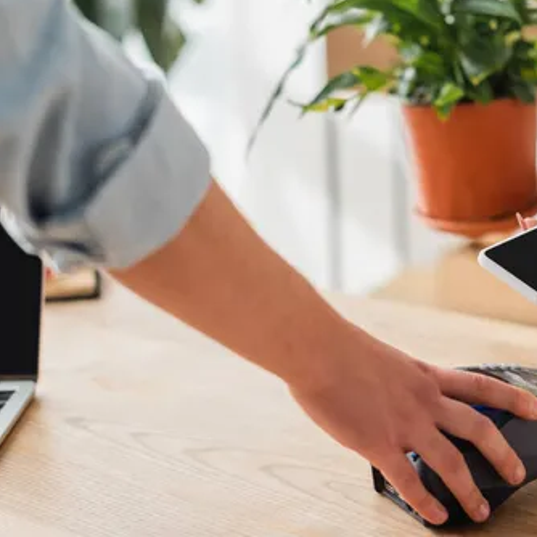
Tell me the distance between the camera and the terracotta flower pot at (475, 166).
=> The camera sees the terracotta flower pot at (475, 166) at a depth of 184.0 cm.
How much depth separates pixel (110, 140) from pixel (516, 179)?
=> Subtracting the depth of pixel (110, 140) from that of pixel (516, 179) gives 96.2 cm.
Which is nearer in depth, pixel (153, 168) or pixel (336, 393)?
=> Between pixel (336, 393) and pixel (153, 168), the nearer to the camera turns out to be pixel (153, 168).
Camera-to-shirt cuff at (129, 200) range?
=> By my estimate, the shirt cuff at (129, 200) is 89.6 cm from the camera.
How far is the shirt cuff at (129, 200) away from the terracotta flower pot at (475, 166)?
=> Going straight from the shirt cuff at (129, 200) to the terracotta flower pot at (475, 166) covers 97.7 cm.
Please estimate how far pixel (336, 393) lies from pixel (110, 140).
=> The vector from pixel (336, 393) to pixel (110, 140) has a length of 24.3 cm.
